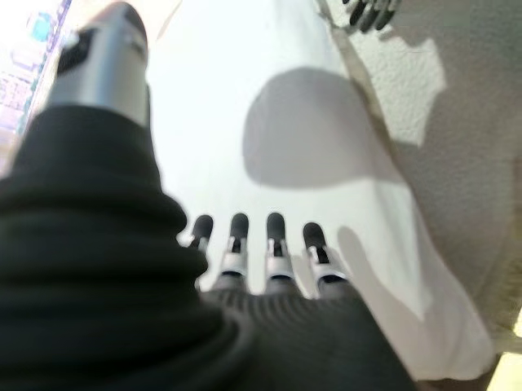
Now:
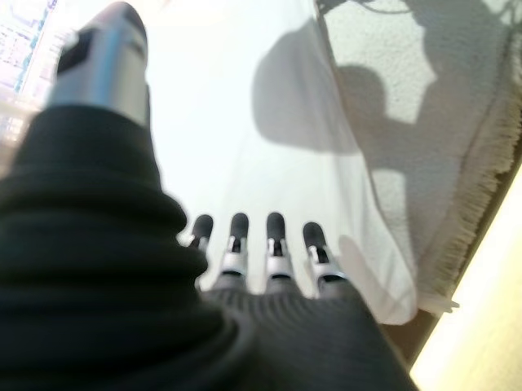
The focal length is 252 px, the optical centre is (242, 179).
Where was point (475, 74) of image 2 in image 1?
[514, 67]
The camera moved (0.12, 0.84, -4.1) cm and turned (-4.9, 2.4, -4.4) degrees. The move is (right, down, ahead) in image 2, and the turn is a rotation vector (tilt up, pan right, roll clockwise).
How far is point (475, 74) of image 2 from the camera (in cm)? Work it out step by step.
In image 1: (514, 67)
Lens distortion: too large to triangulate
Estimated depth ≈ 31.3 cm
